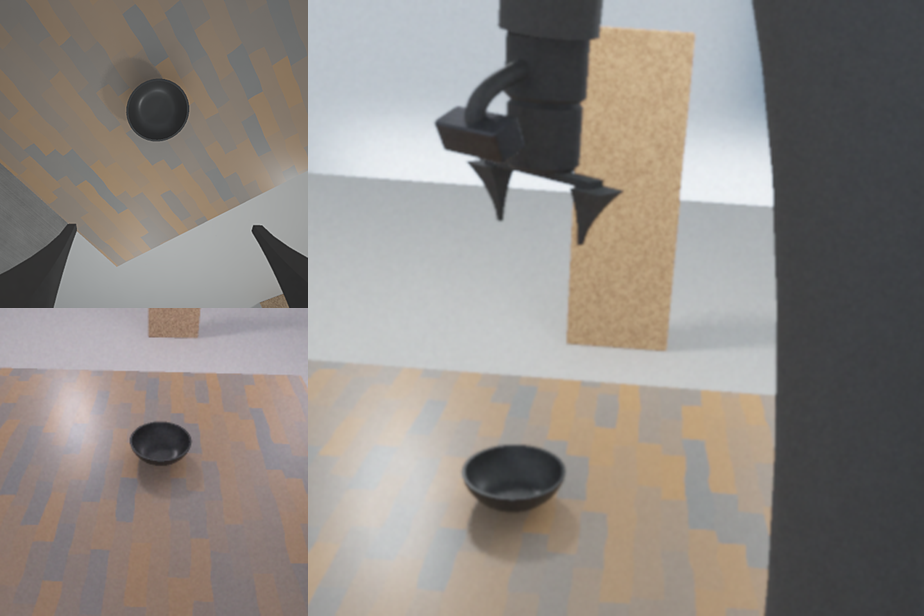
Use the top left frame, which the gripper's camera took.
[INFO] depth margin the spot at (x=107, y=179) over the spot at (x=60, y=16): 106 mm
[INFO] depth margin the spot at (x=212, y=298) over the bowl at (x=157, y=110): 1411 mm
[INFO] depth margin the spot at (x=224, y=294) over the spot at (x=133, y=22): 1447 mm
[INFO] the spot at (x=305, y=136) range from camera: 357 mm
[INFO] the bowl at (x=157, y=110) / the spot at (x=247, y=148) distance: 172 mm
[INFO] the spot at (x=247, y=148) camera range: 358 mm
[INFO] point-to-point distance the spot at (x=133, y=22)–the spot at (x=212, y=298): 2079 mm
